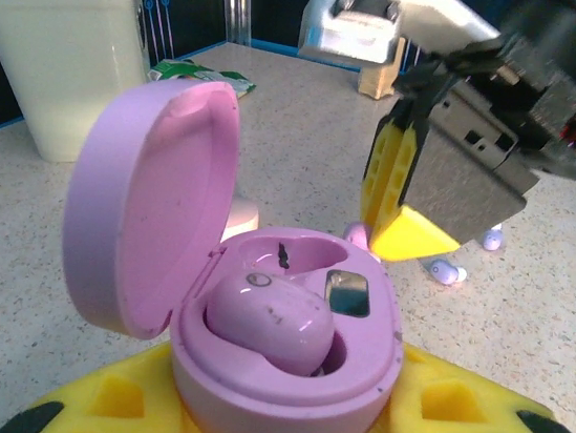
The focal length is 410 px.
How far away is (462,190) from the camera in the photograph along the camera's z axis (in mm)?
175

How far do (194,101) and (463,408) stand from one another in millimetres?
68

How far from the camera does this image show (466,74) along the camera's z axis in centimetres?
17.1

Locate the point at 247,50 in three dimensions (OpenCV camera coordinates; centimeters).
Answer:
(-7.5, -30.3, 74.3)

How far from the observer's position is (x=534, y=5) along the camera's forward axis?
6.78 inches

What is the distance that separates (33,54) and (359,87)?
417mm

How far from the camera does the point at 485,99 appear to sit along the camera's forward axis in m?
0.169

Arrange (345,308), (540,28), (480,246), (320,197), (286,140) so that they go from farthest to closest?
1. (286,140)
2. (320,197)
3. (480,246)
4. (540,28)
5. (345,308)

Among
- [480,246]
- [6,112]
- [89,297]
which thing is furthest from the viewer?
[6,112]

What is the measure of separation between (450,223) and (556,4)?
0.100 m

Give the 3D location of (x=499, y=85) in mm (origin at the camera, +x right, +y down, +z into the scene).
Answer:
(85, -52, 163)

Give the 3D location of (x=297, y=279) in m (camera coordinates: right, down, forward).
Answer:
(0.002, 0.012, 0.079)

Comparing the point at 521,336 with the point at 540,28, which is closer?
the point at 540,28

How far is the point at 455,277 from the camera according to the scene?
309mm

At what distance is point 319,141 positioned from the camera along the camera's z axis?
19.09 inches

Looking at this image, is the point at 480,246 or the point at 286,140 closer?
the point at 480,246

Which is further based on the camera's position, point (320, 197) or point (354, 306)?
point (320, 197)

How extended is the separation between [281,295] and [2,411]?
24.8 cm

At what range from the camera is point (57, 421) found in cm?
5.7

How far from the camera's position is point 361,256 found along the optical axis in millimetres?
91

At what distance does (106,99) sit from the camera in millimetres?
393

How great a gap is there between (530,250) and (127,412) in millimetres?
366

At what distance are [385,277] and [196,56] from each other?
715 millimetres
